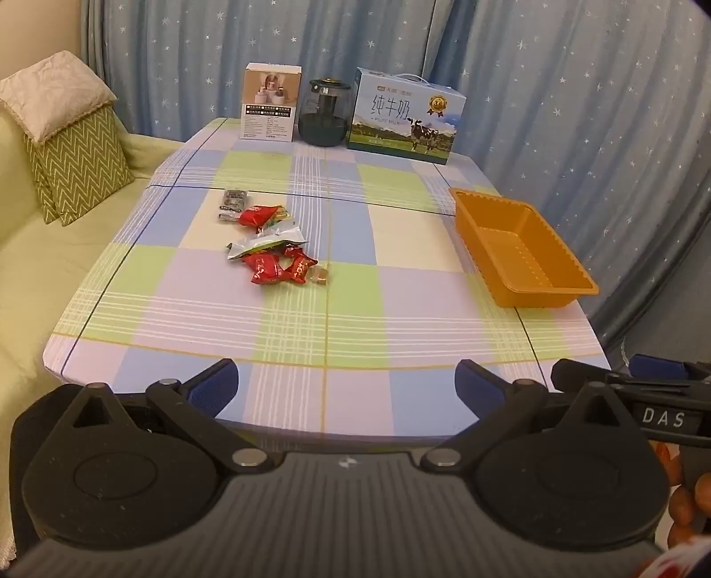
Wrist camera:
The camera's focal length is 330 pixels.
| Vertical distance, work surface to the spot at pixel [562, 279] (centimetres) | 2.7 |
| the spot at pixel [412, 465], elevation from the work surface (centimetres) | 24.9 |
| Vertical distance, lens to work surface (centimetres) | 31.2 |
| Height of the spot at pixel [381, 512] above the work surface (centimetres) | 25.4 |
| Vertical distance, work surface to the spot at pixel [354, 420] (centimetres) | 0.0 |
